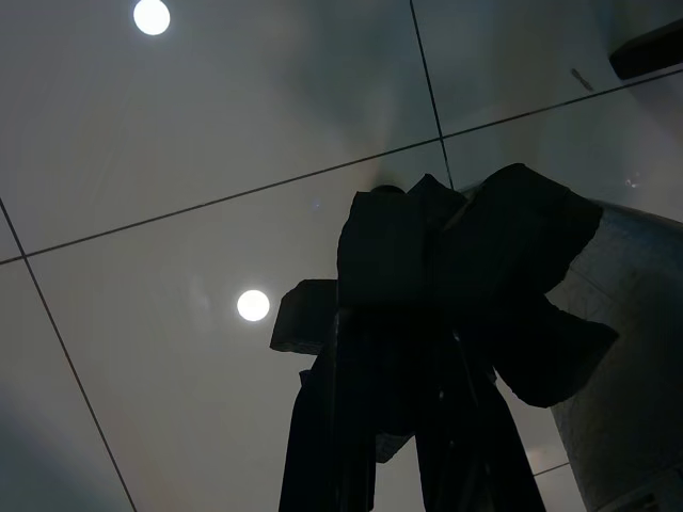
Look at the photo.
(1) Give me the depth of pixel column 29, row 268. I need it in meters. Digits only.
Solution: 0.602
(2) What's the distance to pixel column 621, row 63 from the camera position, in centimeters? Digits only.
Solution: 63.2
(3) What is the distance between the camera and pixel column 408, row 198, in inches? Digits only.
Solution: 4.1
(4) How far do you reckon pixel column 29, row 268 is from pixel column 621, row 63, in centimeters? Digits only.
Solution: 89.8
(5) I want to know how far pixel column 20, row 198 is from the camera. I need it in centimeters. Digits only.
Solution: 58.0
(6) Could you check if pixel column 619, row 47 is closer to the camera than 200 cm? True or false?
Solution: true
